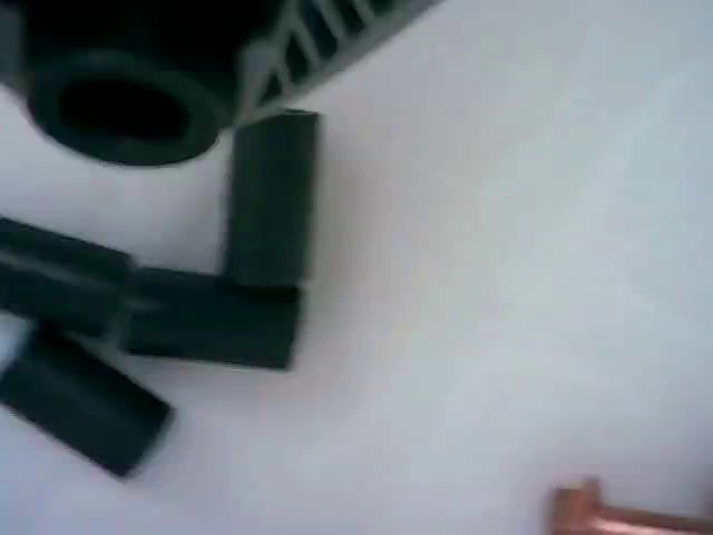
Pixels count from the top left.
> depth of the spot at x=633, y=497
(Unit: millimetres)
221 mm
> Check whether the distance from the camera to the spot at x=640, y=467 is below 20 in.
yes
